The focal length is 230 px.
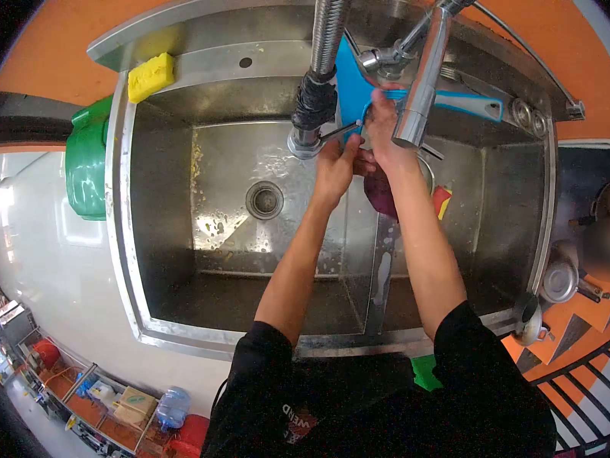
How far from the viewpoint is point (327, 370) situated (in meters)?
0.450

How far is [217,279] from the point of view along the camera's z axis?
29.56 inches

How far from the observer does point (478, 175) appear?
67.8cm

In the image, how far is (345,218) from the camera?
70.4 cm

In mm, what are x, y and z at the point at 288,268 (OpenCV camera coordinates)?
(-24, 55, 323)

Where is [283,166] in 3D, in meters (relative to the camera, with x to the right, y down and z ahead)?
(-0.065, -0.187, 0.684)

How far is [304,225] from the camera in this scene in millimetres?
335

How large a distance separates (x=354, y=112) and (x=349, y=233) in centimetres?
43.0

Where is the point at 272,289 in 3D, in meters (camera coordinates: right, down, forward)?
(-0.046, 0.085, 0.318)

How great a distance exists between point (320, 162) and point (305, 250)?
0.137 metres

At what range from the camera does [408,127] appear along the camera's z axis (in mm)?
173

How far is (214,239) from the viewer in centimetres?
72.5

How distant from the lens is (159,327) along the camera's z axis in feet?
1.485

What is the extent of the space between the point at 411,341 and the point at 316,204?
413 millimetres

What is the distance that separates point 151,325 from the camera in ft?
1.481
